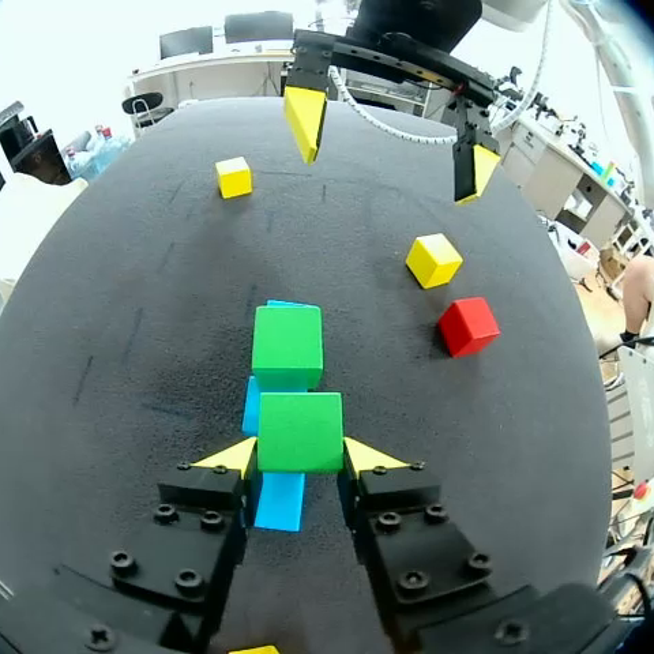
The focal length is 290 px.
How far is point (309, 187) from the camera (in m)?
0.28
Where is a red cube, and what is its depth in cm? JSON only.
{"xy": [469, 326], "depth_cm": 16.7}
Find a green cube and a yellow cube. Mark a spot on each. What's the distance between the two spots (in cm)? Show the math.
Green cube: at (300, 423), depth ≈ 10.4 cm
Yellow cube: at (432, 259), depth ≈ 19.6 cm
Gap in the image plane ≈ 13.4 cm
Depth gap = 19.6 - 10.4 = 9.2 cm
Straight-line distance = sqrt(gap in the image plane^2 + depth gap^2) = sqrt(13.4^2 + 9.2^2) = 16.3 cm
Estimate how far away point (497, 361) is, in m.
0.19
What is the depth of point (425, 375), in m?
0.18
